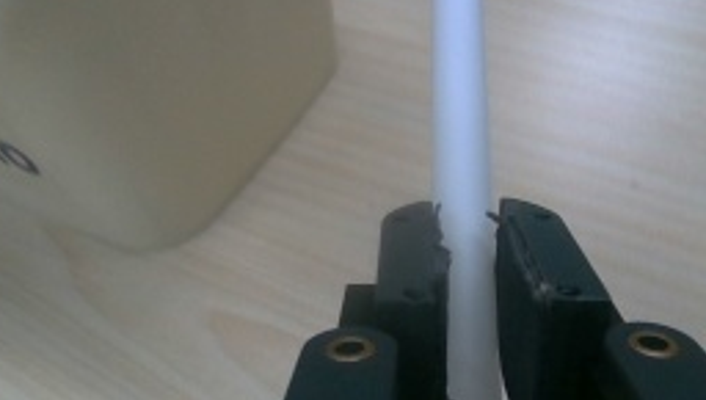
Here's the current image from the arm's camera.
Of the two, pixel column 572, row 84 and pixel column 547, row 329, which is closest to the camera? Pixel column 547, row 329
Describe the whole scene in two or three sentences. A black two-fingered gripper reaches in from the bottom of the view, with a long, thin white rod or tube between its fingers. At the upper left is part of a beige object with rounded corners and a small dark marking. Both are seen against a pale surface with a wood grain pattern.
What is the true 3D distance from pixel column 547, row 329 to the spot at column 144, row 56? A rough figure will do. Write numbers in words. One hundred forty-eight millimetres
Need to know the nearer one: the straw at column 464, row 84 or the spot at column 144, row 56. The straw
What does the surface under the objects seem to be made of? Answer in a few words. Light wood or wood-look laminate
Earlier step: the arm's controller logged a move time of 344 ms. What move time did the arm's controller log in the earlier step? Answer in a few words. 344 ms
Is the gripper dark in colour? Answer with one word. Yes
Depth of pixel column 56, row 332 from the viewer? A rough figure will do. Write numbers in words. Two hundred seventeen millimetres
